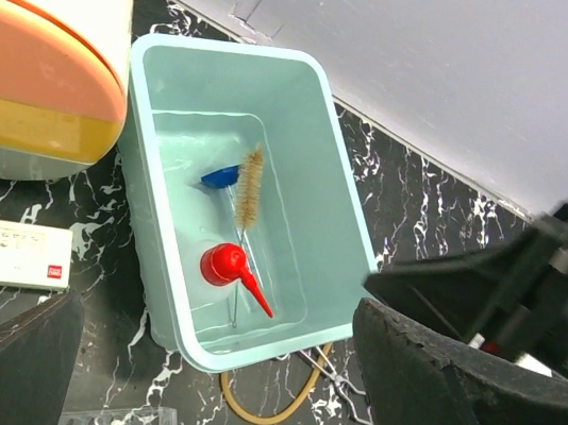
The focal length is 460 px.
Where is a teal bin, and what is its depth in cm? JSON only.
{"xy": [224, 97], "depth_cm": 50.7}
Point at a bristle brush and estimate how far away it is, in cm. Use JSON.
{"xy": [253, 164], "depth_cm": 50.7}
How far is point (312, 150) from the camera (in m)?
0.495
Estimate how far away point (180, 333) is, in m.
0.342
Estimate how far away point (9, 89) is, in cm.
29.1
